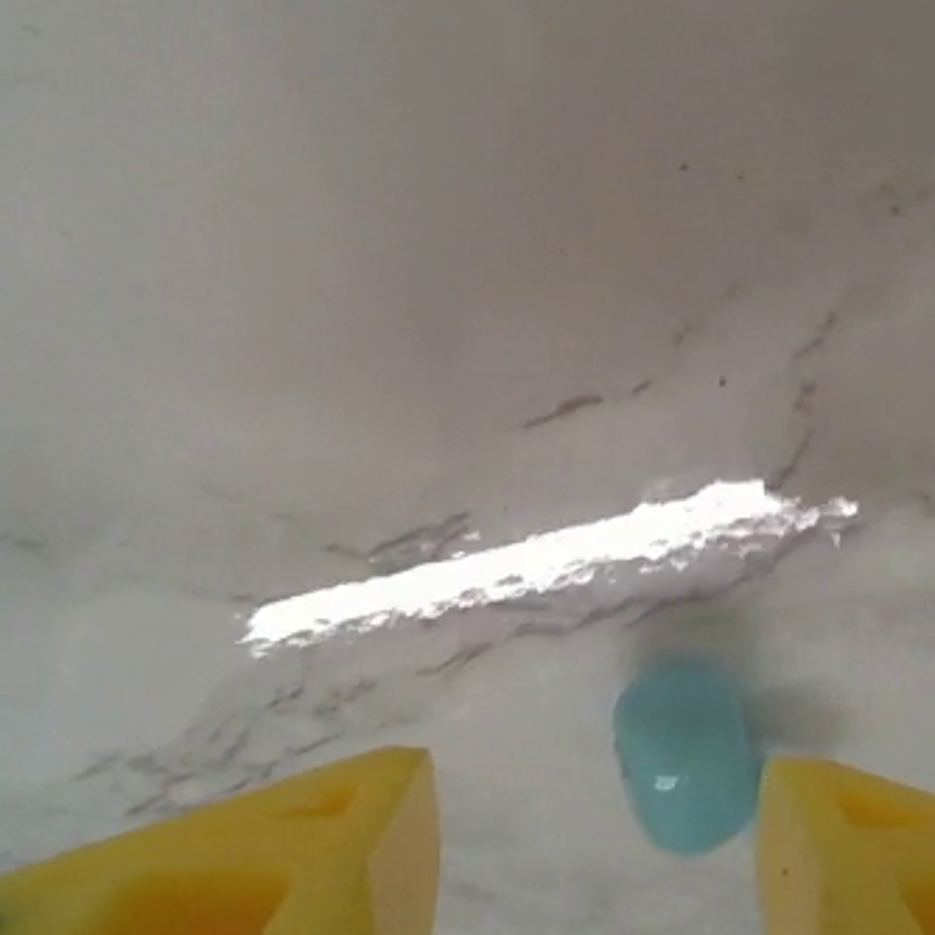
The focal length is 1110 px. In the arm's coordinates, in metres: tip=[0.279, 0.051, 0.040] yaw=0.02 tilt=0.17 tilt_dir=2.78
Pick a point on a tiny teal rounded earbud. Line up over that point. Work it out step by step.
Tiny teal rounded earbud: pixel (690, 757)
Going straight down, the gripper lands at: (644, 591)
Gap right in the image ≈ 0.006 m
Gap up in the image ≈ -0.012 m
Image right, in the arm's axes = (cos(yaw), sin(yaw)) = (cos(0.02), sin(0.02)) = (1.000, 0.020)
Image up, in the arm's axes = (-sin(yaw), cos(yaw)) = (-0.020, 1.000)
Move = gap right × image right + gap up × image up = 0.006 × (1.000, 0.020) + (-0.012) × (-0.020, 1.000) = (0.006, -0.012) m
Target = tip + move = (0.279, 0.051) + (0.006, -0.012) = (0.285, 0.039) m
Length of the move = √(0.006² + (-0.012)²) = 0.013 m
Lined up to begin with (within 0.02 m)? 0.013 < 0.02, so yes
